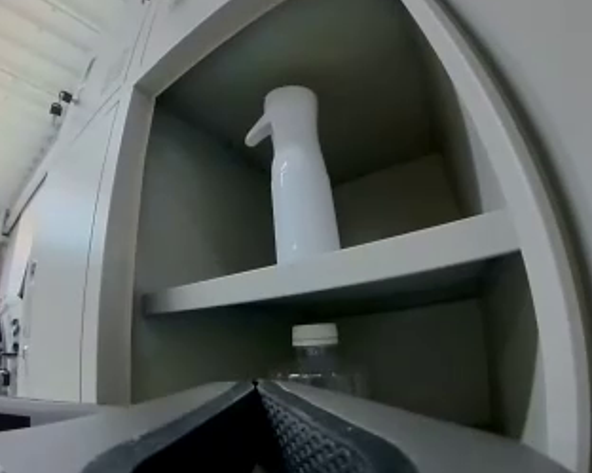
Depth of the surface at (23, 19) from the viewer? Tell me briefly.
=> Roughly 102.1 centimetres from the viewpoint.
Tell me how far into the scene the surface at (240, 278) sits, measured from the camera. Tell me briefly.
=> About 19.0 centimetres.
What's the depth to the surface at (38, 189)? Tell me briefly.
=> 236.1 centimetres or so.
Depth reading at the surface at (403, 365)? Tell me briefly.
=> The camera is 43.3 centimetres from the surface at (403, 365).
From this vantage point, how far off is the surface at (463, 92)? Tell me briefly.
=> Approximately 9.2 centimetres.
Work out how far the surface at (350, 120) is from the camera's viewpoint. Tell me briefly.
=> The camera is 38.3 centimetres from the surface at (350, 120).
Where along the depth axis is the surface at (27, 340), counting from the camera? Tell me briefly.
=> The surface at (27, 340) sits about 27.6 centimetres away.
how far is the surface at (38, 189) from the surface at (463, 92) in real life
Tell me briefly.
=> They're about 365.7 centimetres apart.
